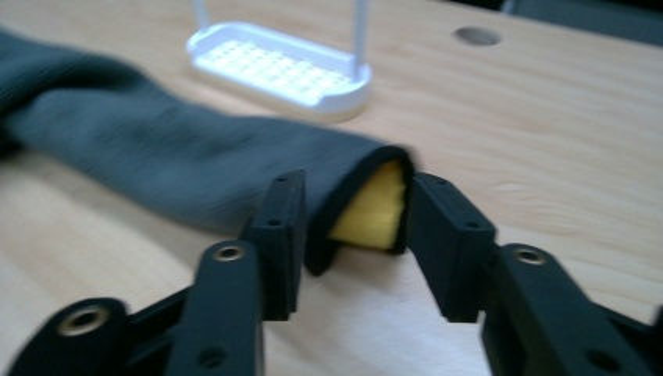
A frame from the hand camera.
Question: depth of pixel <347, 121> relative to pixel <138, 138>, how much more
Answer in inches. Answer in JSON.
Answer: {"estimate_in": 2.7}

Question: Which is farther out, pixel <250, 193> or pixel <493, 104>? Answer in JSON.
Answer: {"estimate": "pixel <493, 104>"}

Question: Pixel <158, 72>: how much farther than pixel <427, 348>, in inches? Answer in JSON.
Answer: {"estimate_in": 6.1}

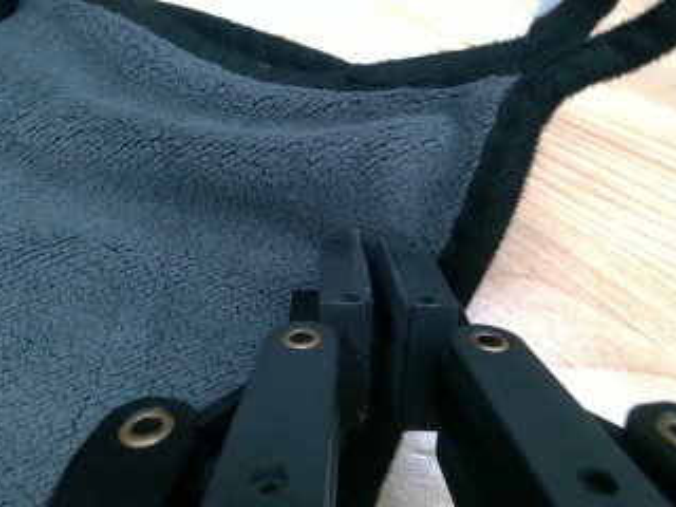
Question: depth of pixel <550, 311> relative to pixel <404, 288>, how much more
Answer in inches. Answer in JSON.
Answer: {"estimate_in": 1.7}

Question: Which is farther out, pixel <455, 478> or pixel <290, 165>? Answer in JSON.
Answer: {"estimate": "pixel <290, 165>"}

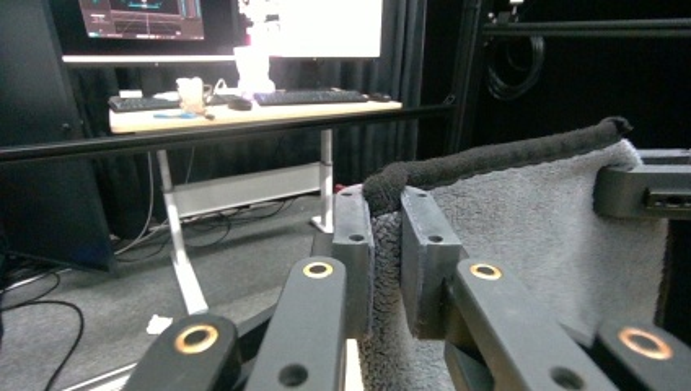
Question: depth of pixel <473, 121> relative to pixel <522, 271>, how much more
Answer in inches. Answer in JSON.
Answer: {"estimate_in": 50.0}

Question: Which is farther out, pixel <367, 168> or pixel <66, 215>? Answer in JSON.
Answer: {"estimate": "pixel <367, 168>"}

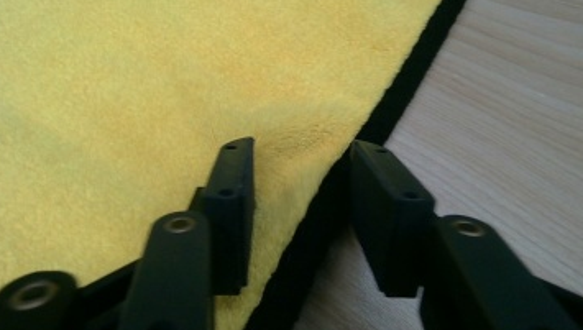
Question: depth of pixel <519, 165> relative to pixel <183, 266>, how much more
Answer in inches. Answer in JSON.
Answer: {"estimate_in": 2.8}

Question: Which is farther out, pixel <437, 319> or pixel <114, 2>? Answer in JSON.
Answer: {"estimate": "pixel <114, 2>"}

